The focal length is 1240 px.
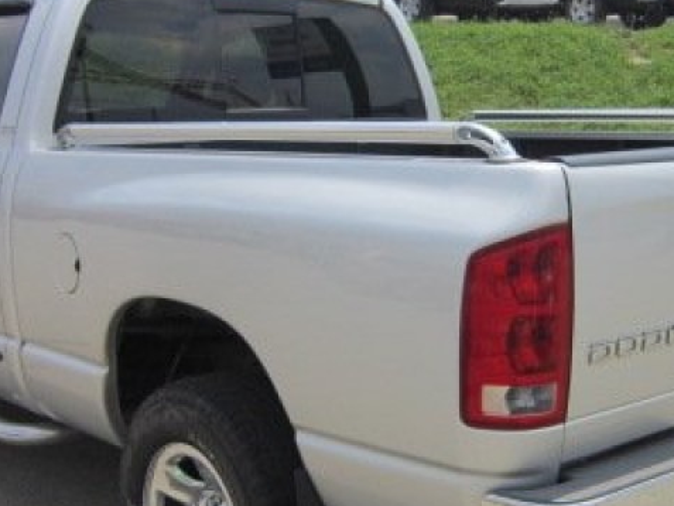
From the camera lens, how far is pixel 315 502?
3135 millimetres

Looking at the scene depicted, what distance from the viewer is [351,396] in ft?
9.54

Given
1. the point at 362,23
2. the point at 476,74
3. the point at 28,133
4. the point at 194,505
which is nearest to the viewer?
the point at 194,505

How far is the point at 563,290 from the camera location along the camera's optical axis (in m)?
2.66

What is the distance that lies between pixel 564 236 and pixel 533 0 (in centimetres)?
2086

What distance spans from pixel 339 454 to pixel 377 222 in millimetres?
569

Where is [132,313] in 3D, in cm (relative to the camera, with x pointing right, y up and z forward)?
(-61, -18, 373)

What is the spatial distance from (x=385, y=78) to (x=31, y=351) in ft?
5.88

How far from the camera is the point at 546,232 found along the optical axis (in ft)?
8.63

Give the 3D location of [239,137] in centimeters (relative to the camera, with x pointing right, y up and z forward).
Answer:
(-28, 33, 358)

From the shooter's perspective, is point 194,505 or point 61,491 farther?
point 61,491

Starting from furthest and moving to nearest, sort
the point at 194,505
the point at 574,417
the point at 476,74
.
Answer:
the point at 476,74 > the point at 194,505 > the point at 574,417

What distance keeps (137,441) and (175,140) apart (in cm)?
89

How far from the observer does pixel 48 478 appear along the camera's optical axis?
5.11 metres

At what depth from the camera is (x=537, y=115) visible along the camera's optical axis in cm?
512

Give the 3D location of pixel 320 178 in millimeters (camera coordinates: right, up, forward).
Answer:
(-42, 184, 3095)

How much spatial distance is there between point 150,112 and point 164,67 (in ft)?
0.58

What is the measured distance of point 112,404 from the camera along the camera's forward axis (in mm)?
3845

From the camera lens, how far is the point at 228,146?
3802mm

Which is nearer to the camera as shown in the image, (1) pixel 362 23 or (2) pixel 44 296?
(2) pixel 44 296

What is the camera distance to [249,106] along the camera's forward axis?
4.53 metres

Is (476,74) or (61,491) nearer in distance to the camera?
(61,491)

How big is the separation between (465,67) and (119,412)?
1549 cm
